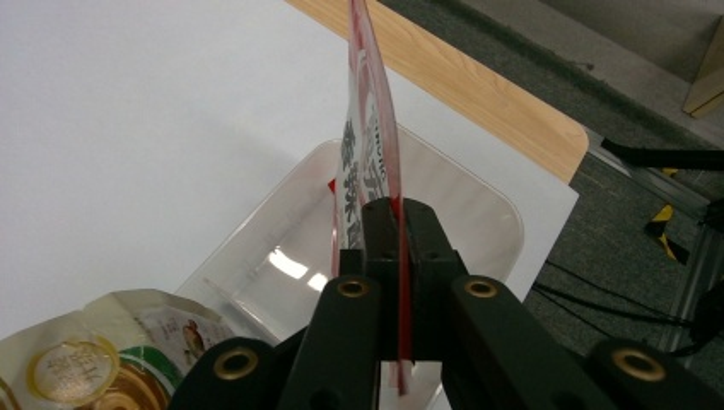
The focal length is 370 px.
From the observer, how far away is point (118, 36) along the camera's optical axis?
0.346 metres

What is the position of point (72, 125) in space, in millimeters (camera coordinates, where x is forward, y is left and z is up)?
(308, 241, 67)

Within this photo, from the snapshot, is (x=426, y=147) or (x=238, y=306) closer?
(x=426, y=147)

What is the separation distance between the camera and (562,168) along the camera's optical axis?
0.362 metres

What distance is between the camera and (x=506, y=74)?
1186mm

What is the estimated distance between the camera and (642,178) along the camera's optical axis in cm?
108.0

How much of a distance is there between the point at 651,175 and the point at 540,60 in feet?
1.606

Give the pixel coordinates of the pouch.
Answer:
(371,128)

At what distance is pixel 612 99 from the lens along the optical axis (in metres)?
1.183

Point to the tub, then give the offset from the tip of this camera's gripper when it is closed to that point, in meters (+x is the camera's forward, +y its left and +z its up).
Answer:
(478, 212), offset (0.126, -0.067, 0.004)

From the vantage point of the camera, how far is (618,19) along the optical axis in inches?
52.20

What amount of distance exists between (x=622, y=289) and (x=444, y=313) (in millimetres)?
1150

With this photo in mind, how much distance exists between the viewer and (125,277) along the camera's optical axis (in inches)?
10.46

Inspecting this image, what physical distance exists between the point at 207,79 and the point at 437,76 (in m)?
0.228

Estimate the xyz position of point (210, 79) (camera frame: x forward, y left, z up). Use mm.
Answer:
(337, 137, 116)

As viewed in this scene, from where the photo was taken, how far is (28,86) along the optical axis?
1.043 feet

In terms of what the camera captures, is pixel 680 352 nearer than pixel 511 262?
No

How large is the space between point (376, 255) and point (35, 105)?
0.374 metres

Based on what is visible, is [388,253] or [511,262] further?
[511,262]
